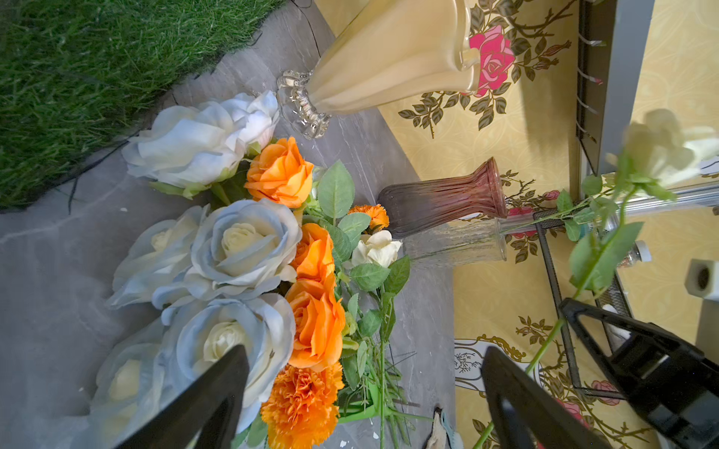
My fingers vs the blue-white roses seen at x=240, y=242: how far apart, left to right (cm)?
Left by 8.3 centimetres
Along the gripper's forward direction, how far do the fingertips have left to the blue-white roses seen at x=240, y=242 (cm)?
8.4 centimetres
